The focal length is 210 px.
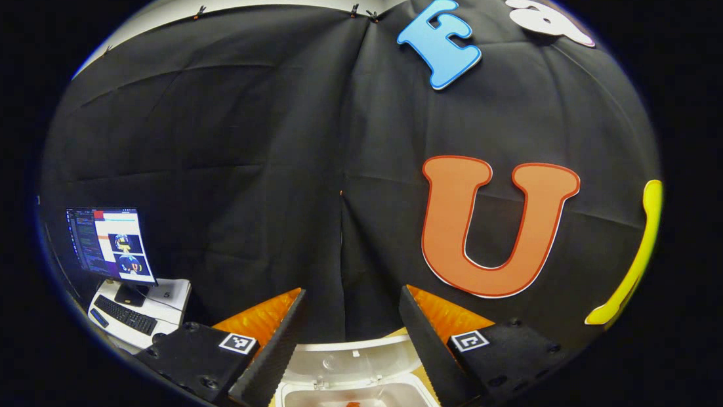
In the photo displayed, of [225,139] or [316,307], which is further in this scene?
[316,307]

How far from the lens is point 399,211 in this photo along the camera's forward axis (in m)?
0.482

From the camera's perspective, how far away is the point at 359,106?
0.534 meters

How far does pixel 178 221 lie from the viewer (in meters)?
0.508

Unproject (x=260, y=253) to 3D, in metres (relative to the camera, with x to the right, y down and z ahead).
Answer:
(-0.321, 0.182, 0.594)

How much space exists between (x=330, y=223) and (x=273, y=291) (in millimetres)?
351

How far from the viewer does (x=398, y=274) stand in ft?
1.619

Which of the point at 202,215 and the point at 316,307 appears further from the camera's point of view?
the point at 316,307

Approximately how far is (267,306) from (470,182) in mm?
382

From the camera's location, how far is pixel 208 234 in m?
0.553

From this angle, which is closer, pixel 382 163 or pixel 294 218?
pixel 382 163

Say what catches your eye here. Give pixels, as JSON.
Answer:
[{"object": "computer screen", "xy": [111, 245]}]

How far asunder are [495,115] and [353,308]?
0.737 metres

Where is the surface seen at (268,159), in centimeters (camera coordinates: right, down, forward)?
(-26.3, -14.2, 54.2)

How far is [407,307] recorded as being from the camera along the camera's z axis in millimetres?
123

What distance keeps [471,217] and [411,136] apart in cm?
24.8

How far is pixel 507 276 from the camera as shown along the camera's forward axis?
0.289 metres

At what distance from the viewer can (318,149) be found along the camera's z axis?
563mm
